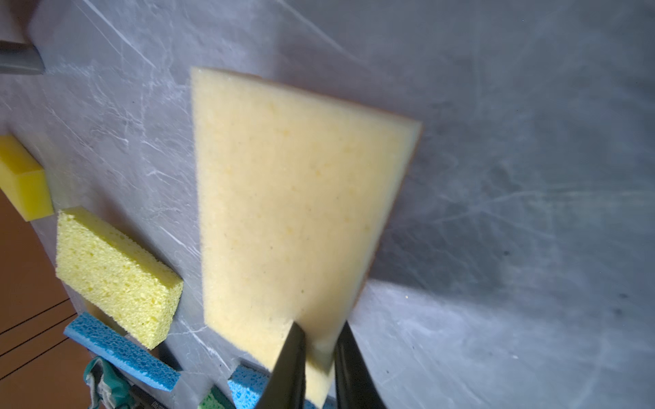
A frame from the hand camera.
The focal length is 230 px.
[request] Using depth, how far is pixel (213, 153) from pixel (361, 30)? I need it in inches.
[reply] approx 2.6 inches
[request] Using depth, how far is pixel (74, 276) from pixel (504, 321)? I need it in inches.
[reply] approx 13.0 inches
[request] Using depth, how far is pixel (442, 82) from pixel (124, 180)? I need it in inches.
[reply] approx 9.5 inches
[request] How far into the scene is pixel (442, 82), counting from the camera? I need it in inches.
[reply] Somewhere near 2.9 inches.
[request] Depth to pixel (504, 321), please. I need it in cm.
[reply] Maybe 8.7 centimeters.
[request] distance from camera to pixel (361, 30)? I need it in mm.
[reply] It's roughly 81 millimeters from the lens.
